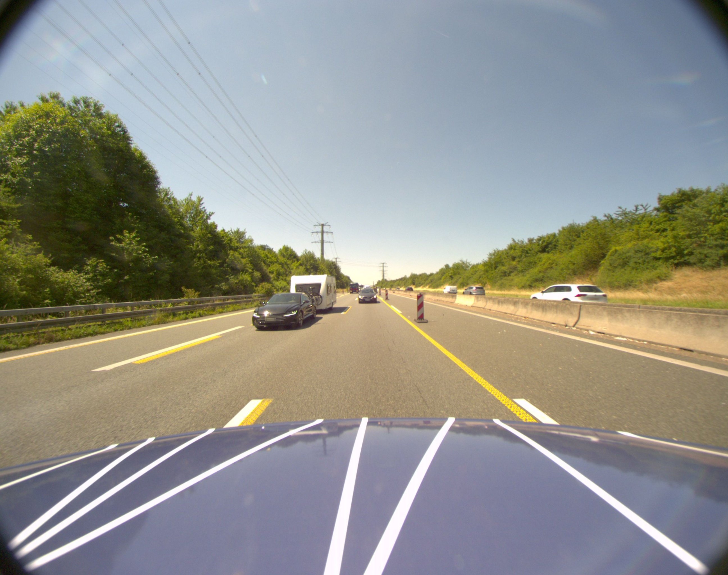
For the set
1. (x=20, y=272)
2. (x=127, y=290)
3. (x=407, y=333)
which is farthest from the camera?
(x=127, y=290)

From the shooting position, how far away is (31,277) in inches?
451

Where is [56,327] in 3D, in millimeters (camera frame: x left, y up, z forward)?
(11048, -1316, 9154)

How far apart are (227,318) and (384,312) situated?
9.69 m

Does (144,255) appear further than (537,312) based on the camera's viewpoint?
Yes

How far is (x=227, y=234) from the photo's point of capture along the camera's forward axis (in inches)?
1296

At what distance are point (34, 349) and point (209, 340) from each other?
17.3 ft

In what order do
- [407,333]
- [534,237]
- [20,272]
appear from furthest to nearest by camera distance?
1. [534,237]
2. [20,272]
3. [407,333]

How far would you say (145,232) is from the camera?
2114cm

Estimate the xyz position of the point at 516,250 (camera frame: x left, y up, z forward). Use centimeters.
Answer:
(-3360, 891, 5676)

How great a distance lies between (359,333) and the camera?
30.0 ft

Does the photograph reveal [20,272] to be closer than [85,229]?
Yes

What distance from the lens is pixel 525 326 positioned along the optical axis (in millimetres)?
9804

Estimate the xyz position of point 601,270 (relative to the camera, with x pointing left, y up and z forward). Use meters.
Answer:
(-31.82, 2.69, 34.49)

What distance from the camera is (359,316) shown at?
47.1ft

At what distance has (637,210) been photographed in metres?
40.0

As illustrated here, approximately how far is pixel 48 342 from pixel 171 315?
6123 mm

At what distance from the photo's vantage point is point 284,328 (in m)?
10.8

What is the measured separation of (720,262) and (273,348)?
38957 millimetres

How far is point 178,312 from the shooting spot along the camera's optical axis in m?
15.0

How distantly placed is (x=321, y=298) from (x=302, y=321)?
15.1 ft

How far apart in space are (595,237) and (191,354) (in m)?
50.4

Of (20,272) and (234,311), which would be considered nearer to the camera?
(20,272)
